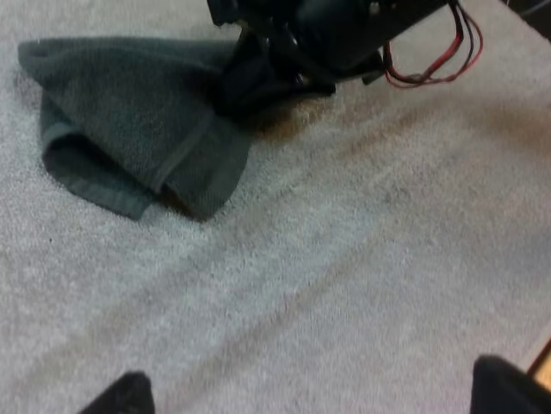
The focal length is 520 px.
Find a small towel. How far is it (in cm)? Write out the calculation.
Position in the image: (133, 133)
Opposite edges: (40, 128), (241, 128)
Size in the image = 241 - 40 = 201 px
True size ≈ 13.2 cm
Depth = focal length × true size / size in the image = 520 × 13.2 / 201 = 34.1 cm
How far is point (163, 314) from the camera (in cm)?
31.3
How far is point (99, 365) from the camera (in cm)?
29.1
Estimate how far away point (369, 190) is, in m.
0.394
